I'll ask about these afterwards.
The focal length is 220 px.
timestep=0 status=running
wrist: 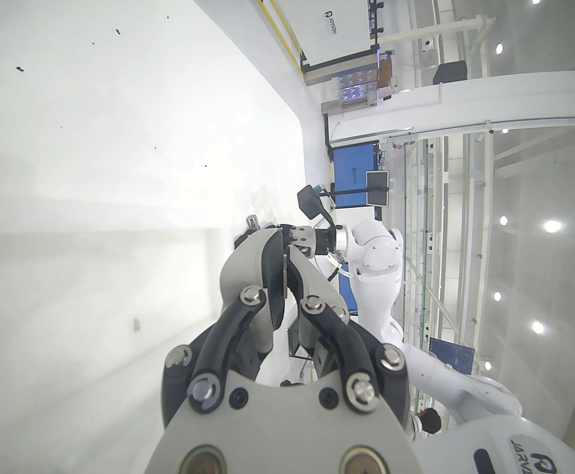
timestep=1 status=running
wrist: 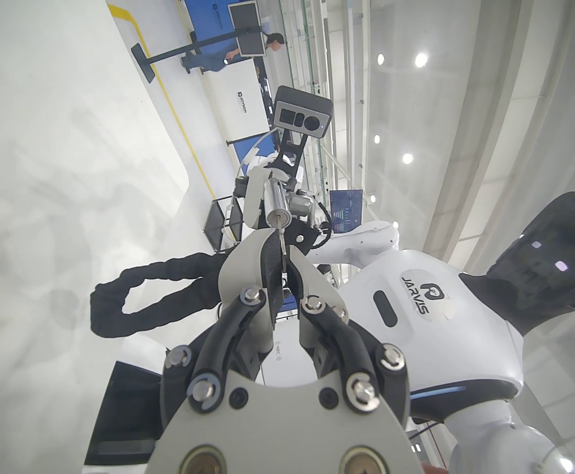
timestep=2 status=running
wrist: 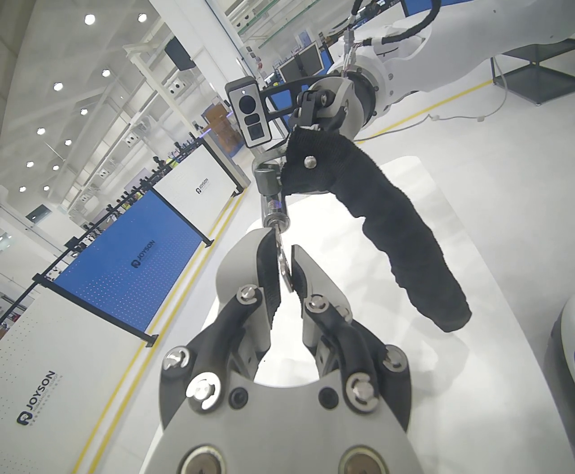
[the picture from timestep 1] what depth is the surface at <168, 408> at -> approximately 0.06 meters
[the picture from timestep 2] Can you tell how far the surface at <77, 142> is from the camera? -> approximately 5.19 meters
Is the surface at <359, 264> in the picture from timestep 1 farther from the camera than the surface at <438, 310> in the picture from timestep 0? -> no
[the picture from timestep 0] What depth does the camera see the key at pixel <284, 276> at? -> approximately 0.12 meters
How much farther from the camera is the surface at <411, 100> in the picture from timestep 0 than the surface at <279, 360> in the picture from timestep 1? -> 3.25 meters
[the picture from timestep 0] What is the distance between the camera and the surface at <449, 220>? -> approximately 4.95 meters
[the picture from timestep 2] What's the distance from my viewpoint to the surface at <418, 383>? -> approximately 0.24 meters
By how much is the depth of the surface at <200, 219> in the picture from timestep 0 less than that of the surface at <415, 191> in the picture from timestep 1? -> 4.60 meters
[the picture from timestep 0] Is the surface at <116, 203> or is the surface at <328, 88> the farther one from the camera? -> the surface at <328, 88>
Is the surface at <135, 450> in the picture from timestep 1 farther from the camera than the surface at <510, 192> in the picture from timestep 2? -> no
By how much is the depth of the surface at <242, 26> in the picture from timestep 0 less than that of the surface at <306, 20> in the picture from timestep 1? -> 2.41 meters
